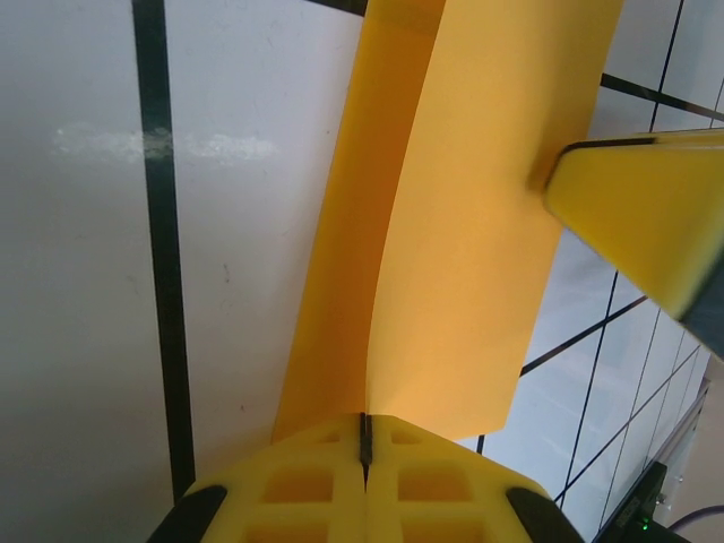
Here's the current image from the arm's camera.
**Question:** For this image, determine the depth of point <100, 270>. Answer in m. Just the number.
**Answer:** 0.060

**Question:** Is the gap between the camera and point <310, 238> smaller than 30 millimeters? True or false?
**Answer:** false

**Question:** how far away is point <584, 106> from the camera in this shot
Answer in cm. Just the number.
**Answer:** 13.0

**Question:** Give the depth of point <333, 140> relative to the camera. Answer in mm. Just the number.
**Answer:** 80

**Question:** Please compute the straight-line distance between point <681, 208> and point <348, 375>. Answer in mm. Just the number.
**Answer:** 75

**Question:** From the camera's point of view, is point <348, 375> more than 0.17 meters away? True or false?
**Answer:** false

